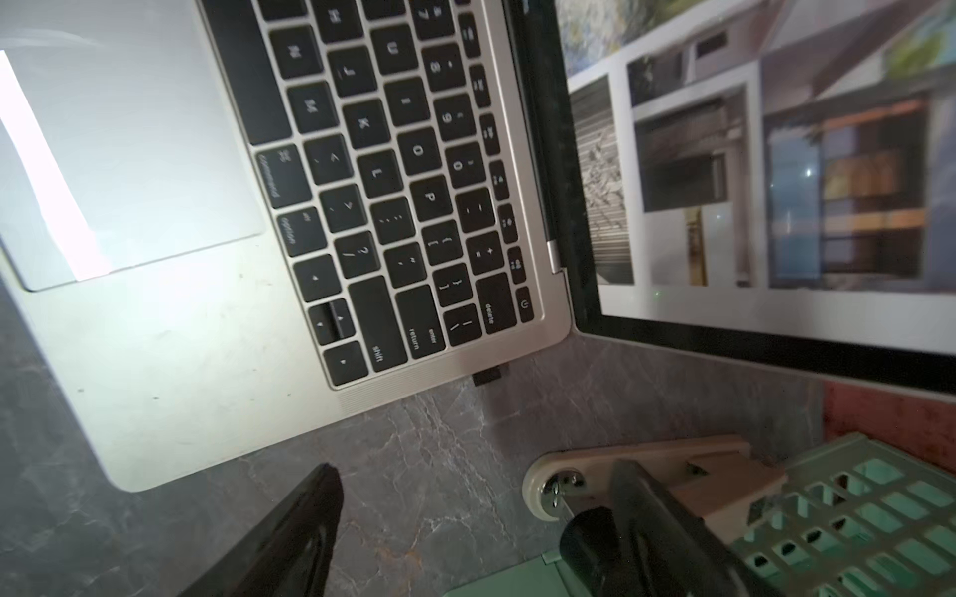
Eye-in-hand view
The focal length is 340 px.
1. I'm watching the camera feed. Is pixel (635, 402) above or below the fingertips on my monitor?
Above.
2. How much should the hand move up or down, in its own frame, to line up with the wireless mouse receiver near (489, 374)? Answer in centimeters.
2.5 centimeters down.
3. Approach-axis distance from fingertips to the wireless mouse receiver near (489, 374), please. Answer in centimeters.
7.5 centimeters forward.
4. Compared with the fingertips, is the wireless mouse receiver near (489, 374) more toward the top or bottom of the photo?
Top.
